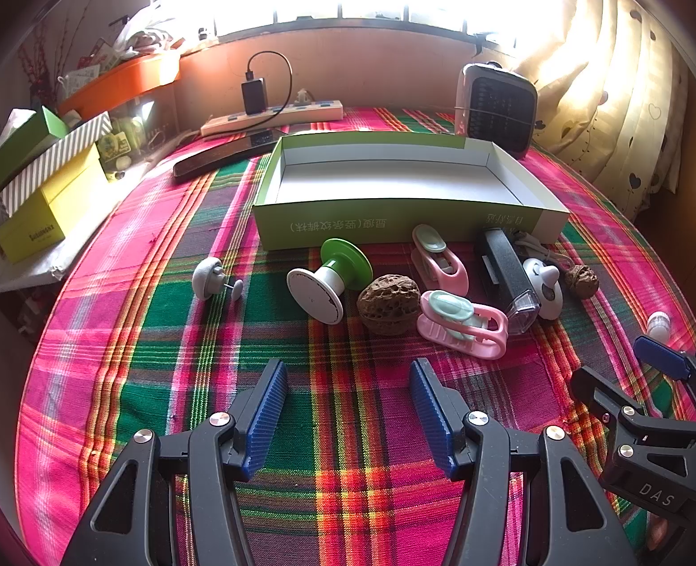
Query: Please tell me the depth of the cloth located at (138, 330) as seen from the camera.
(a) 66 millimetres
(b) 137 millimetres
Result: b
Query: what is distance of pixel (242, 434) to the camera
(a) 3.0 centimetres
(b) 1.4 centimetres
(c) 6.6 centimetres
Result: c
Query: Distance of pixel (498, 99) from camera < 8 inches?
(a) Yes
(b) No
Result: b
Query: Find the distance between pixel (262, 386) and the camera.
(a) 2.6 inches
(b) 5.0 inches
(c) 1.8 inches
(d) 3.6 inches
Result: d
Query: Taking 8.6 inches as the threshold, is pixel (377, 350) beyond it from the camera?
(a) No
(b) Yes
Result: a
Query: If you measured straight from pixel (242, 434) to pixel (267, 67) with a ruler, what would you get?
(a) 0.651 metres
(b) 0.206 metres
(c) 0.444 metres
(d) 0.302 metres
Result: a
